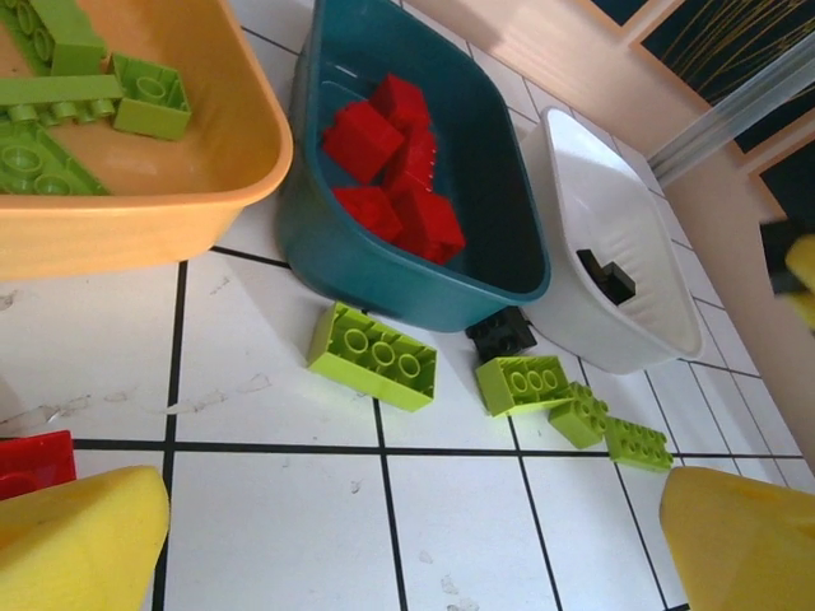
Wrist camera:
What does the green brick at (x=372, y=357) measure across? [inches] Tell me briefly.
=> The green brick at (x=372, y=357) is approximately 1.4 inches in width.
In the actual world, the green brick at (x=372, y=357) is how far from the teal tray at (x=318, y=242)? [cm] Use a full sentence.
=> From the green brick at (x=372, y=357) to the teal tray at (x=318, y=242) it is 6.1 centimeters.
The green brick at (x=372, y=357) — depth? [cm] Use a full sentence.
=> The distance between the lens and the green brick at (x=372, y=357) is 24.9 centimeters.
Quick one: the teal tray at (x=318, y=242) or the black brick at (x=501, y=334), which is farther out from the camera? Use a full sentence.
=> Between the teal tray at (x=318, y=242) and the black brick at (x=501, y=334), the one that lies farther from the camera is the black brick.
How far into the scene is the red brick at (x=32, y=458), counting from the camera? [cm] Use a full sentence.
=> The red brick at (x=32, y=458) is at a depth of 15.0 centimeters.
